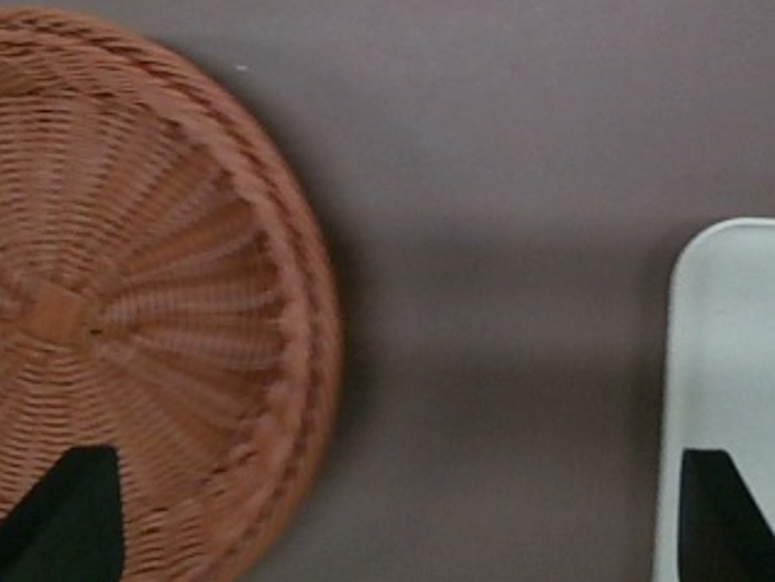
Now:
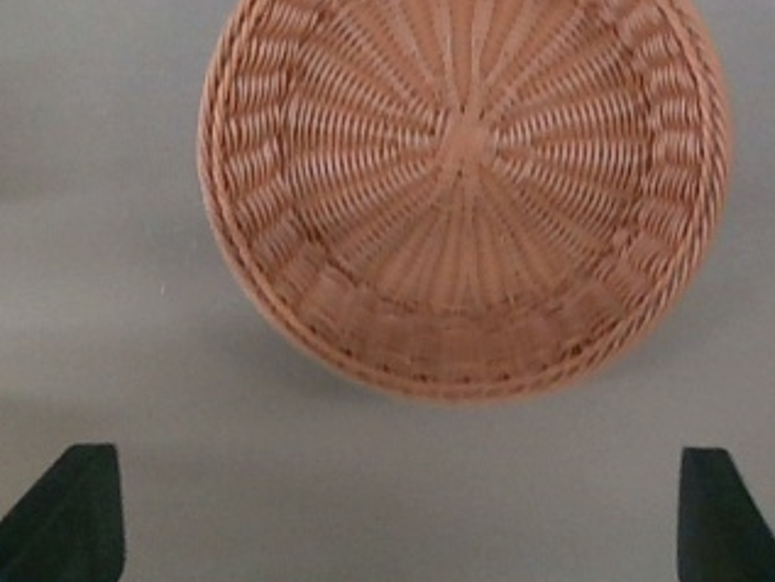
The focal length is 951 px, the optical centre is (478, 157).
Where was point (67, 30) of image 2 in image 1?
out of view
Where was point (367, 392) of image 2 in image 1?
out of view
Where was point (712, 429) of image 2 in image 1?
out of view
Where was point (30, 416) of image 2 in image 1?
out of view
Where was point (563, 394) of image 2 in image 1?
out of view
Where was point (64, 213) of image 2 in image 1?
out of view
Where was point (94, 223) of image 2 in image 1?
out of view
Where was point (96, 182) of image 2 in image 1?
out of view
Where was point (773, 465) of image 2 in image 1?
out of view
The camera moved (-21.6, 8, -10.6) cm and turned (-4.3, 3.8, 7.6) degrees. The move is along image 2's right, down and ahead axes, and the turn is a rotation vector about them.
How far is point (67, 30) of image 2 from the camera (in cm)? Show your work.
Same point in image 1: out of view, so can't triangulate
Depth ≈ 56.3 cm
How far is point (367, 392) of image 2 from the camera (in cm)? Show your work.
Same point in image 1: out of view, so can't triangulate
Depth ≈ 60.0 cm
